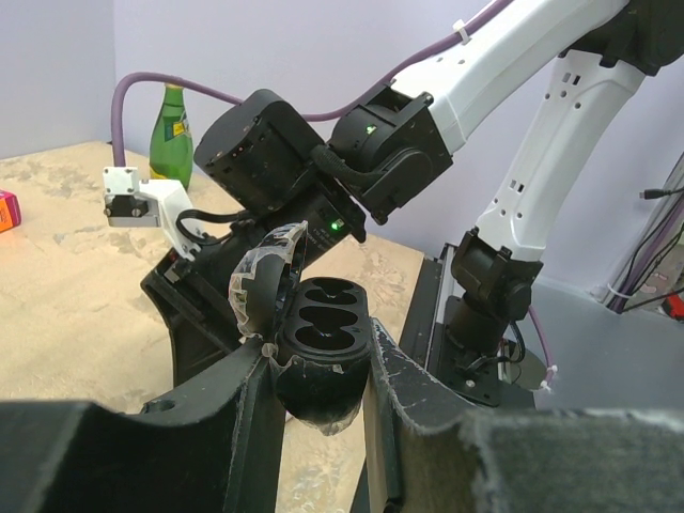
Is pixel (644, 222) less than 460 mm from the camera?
no

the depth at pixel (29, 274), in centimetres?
46

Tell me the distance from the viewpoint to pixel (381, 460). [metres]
0.07

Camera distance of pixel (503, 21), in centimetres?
29

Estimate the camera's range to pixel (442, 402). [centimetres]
8

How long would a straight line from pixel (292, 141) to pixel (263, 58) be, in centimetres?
56

